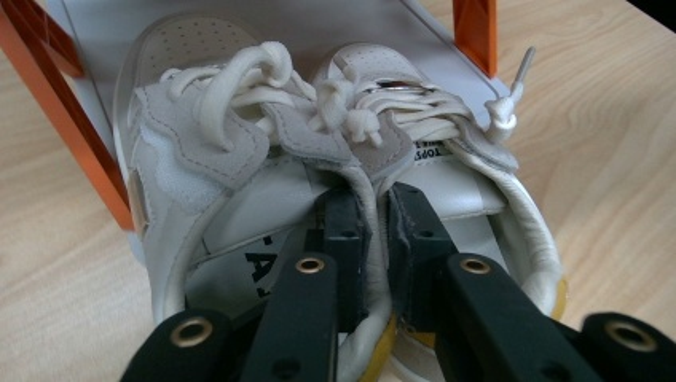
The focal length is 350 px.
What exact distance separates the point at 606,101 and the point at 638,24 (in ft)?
0.397

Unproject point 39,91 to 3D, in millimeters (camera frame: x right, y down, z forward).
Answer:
(-110, -37, 126)

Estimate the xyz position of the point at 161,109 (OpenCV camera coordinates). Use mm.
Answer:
(-45, -21, 87)

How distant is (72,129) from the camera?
0.441 ft

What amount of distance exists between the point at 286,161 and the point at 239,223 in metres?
0.020

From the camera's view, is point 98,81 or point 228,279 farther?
point 98,81

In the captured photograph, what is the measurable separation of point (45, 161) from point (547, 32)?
36.9 cm

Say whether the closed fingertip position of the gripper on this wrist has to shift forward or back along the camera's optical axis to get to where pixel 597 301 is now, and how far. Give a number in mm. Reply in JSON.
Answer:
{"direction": "forward", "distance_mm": 65}

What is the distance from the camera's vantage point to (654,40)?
30.0 cm

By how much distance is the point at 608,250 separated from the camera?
7.63 inches

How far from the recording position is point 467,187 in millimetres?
108

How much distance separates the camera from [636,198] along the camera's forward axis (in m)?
0.214

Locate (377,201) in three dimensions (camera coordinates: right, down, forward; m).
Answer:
(0.011, 0.003, 0.094)

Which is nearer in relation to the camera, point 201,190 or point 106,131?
point 201,190

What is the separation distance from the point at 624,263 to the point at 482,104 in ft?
0.400

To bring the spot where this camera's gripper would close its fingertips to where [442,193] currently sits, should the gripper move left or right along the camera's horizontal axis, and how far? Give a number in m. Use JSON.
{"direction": "right", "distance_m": 0.022}

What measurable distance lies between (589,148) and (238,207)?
0.243 meters

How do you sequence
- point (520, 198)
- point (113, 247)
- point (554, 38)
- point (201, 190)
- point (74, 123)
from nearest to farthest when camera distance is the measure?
point (201, 190)
point (520, 198)
point (74, 123)
point (113, 247)
point (554, 38)

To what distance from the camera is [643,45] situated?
11.59 inches

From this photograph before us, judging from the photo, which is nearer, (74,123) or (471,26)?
(74,123)

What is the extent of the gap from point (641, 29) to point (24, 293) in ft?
1.562

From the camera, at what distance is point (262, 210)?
0.291ft

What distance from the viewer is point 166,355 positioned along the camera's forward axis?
51mm

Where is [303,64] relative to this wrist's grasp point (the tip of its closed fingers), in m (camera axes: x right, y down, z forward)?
(-0.032, -0.091, 0.115)

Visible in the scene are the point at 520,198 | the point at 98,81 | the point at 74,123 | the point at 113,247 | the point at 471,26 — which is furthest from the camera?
the point at 471,26

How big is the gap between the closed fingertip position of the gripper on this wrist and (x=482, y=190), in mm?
37

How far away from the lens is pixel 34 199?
17.4cm
